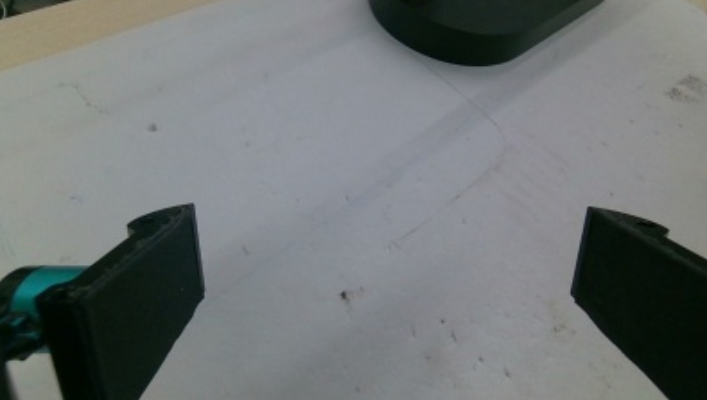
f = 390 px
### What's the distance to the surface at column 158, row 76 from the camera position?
roughly 25.8 cm

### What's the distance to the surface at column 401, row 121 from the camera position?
roughly 26.7 cm

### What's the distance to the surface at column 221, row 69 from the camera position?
roughly 26.9 cm

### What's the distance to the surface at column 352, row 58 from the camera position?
roughly 29.3 cm

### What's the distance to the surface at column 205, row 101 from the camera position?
roughly 25.3 cm

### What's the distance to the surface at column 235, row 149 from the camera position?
roughly 23.6 cm

